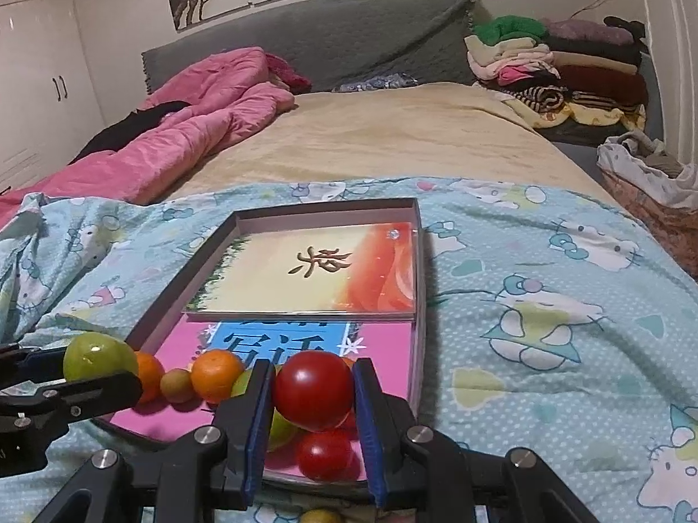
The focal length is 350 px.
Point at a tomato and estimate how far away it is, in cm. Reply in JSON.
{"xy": [314, 384], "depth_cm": 10.5}
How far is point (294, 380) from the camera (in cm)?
10.7
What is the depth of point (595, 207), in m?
0.317
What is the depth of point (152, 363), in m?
0.226
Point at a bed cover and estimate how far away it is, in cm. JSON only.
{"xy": [573, 344], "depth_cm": 18.4}
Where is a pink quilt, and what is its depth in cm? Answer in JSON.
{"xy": [242, 113], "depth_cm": 108.5}
